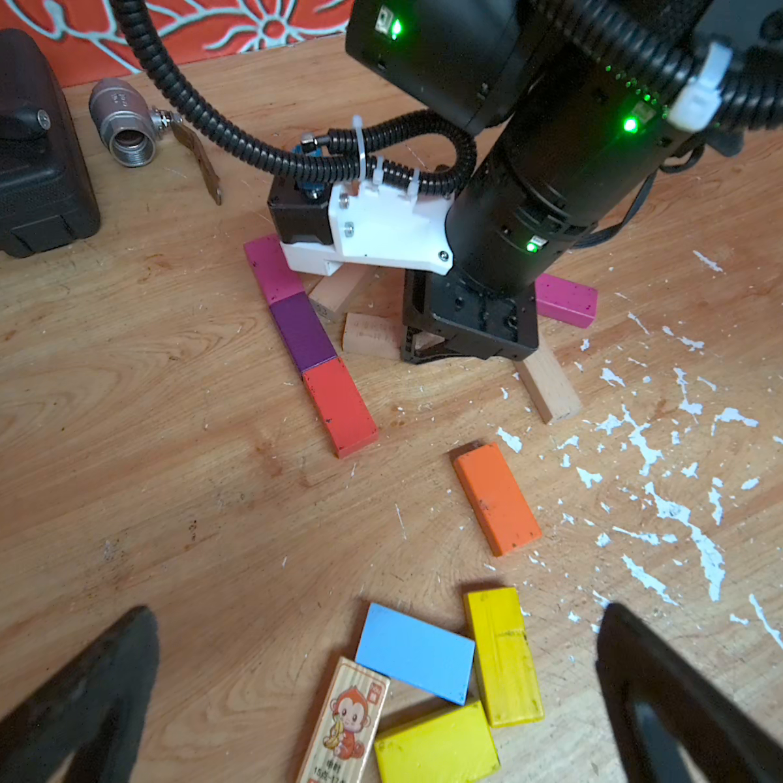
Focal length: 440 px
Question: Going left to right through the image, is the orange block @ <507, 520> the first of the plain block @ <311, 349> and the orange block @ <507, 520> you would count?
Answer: no

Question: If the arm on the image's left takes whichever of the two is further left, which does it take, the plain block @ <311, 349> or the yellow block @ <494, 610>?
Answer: the plain block

